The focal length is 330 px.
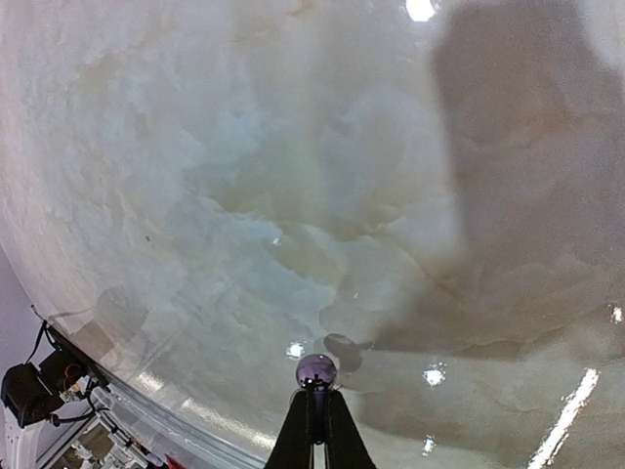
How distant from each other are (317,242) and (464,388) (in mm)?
69

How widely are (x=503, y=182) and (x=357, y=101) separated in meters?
0.036

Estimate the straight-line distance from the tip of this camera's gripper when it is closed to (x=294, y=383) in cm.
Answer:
4.5

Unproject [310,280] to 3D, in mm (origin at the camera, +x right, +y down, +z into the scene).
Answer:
(-1, 14, 100)

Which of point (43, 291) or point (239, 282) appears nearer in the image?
point (239, 282)

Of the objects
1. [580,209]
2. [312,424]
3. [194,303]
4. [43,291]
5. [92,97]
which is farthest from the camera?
[43,291]

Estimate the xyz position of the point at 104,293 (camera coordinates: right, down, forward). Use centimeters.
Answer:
(-14.5, 4.2, 19.7)

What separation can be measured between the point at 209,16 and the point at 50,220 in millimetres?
214

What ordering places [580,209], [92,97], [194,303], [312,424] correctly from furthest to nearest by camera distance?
[194,303]
[92,97]
[312,424]
[580,209]

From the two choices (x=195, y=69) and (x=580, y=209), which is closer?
(x=580, y=209)

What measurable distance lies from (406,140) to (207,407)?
0.229 m

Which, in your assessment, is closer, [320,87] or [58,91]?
[320,87]

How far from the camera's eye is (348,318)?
101 millimetres

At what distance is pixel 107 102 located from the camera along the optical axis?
0.339ft

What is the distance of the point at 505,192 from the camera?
0.205 ft

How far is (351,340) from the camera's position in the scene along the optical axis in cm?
10.5

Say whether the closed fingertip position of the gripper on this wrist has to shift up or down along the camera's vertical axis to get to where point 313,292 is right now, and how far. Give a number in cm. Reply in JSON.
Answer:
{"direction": "up", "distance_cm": 3.4}

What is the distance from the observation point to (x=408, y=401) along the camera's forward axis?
0.358 feet

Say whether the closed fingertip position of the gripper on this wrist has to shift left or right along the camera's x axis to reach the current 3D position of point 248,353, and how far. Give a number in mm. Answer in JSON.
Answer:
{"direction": "left", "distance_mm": 30}

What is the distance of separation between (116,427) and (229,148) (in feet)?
4.601

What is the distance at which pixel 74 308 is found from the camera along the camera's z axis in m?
0.272

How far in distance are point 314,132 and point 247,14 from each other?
34 millimetres

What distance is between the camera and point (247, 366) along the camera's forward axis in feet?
0.481

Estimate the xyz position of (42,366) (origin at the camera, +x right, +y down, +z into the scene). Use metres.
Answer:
(-0.418, 0.206, 0.365)

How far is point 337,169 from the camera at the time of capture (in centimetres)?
7.8

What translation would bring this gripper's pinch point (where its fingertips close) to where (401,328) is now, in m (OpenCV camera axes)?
(0.025, -0.025, 0.000)

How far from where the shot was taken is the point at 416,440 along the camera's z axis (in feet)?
0.397
